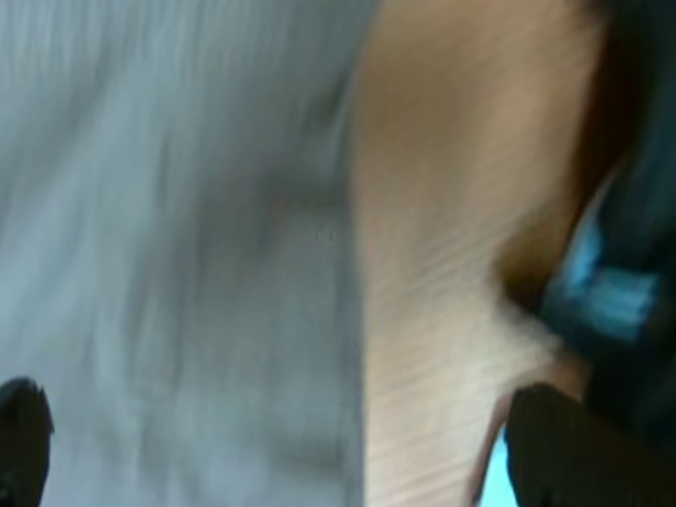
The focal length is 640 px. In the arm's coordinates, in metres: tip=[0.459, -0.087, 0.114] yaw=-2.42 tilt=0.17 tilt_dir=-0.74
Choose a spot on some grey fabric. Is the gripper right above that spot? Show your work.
Grey fabric: at (0, 128)
Going straight down, the gripper lands at: (285, 195)
Error right in the image ≈ -0.093 m
Error up in the image ≈ 0.021 m
Image right, in the arm's axes = (cos(yaw), sin(yaw)) = (cos(-2.42), sin(-2.42)) = (-0.751, -0.661)
Image up, in the arm's axes = (-sin(yaw), cos(yaw)) = (0.661, -0.751)
Move = error right * image right + error up * image up = -0.093 * (-0.751, -0.661) + 0.021 * (0.661, -0.751) = (0.084, 0.046) m
Target = tip + move = (0.459, -0.087) + (0.084, 0.046) = (0.543, -0.041) m
Length of the move = sqrt(0.084^2 + 0.046^2) = 0.096 m
Lined up (within 0.02 m)? 0.096 >= 0.02, so no
